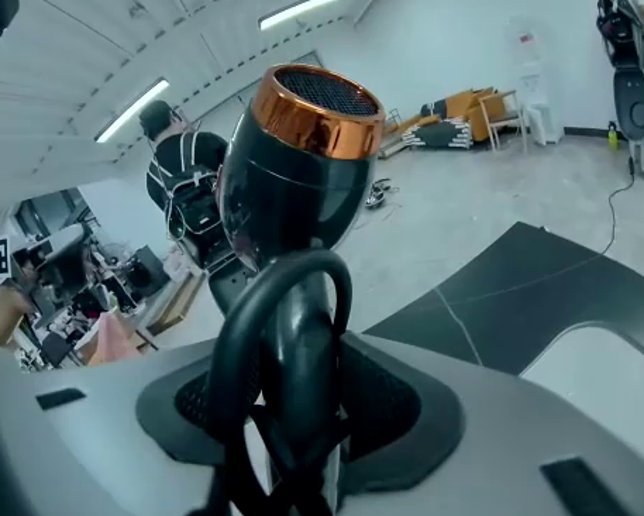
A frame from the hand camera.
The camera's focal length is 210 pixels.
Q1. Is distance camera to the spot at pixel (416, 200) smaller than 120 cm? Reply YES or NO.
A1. NO

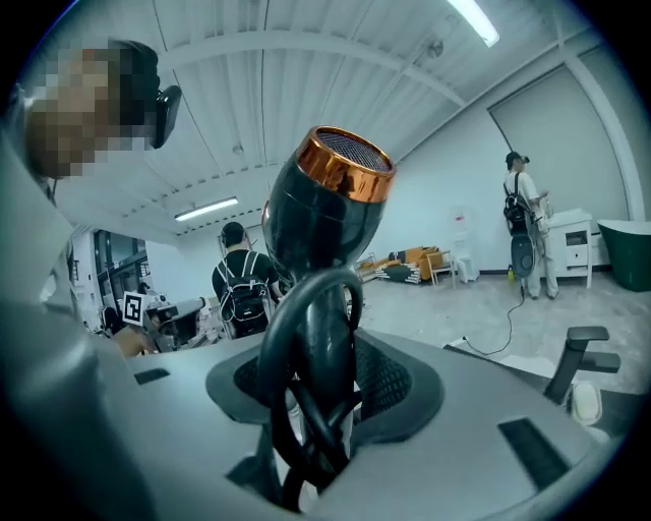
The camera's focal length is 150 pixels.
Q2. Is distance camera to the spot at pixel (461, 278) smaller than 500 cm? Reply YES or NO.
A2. YES

